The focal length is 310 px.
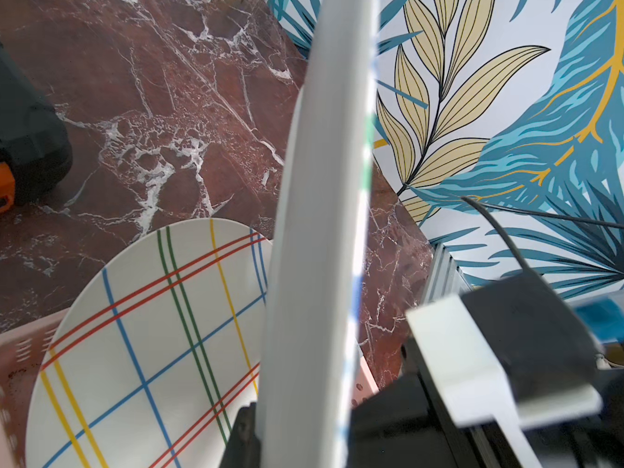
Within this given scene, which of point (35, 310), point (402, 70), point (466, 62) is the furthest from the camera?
point (402, 70)

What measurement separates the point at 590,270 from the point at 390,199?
1.396ft

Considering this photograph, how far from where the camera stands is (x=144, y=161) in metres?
0.34

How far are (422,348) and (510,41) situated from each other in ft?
2.29

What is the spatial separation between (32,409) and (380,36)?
795mm

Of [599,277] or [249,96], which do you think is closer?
[249,96]

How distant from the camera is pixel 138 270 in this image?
204 millimetres

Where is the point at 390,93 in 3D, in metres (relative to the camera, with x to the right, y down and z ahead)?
(0.170, -0.297, 0.747)

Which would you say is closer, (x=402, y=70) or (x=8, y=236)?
(x=8, y=236)

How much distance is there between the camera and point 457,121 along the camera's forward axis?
71.7 centimetres

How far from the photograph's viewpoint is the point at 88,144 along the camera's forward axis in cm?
30.2

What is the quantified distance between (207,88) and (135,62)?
10.5 centimetres

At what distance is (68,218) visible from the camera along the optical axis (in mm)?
262

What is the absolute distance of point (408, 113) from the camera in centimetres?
75.0

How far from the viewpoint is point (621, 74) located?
59.4cm

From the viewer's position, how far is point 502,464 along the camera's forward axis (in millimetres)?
152

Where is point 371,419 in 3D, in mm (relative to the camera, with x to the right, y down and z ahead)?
(30, 93, 171)

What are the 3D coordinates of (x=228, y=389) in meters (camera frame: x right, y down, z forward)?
(-0.077, 0.132, 0.272)

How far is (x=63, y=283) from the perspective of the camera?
24.0 centimetres

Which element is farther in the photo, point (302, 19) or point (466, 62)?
point (302, 19)

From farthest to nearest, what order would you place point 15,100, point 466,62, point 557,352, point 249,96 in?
1. point 466,62
2. point 249,96
3. point 15,100
4. point 557,352

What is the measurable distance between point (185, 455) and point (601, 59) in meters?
0.80

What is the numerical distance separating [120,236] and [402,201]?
70.1 centimetres
